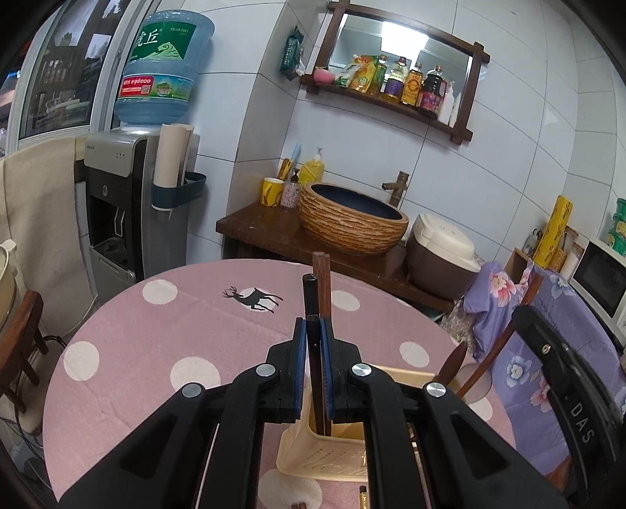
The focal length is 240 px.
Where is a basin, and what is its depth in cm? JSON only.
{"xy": [357, 223], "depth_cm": 65.1}
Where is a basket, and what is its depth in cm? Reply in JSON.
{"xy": [309, 455], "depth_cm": 13.7}
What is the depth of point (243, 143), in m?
0.676
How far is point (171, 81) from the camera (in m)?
0.434
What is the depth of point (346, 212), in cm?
64.4
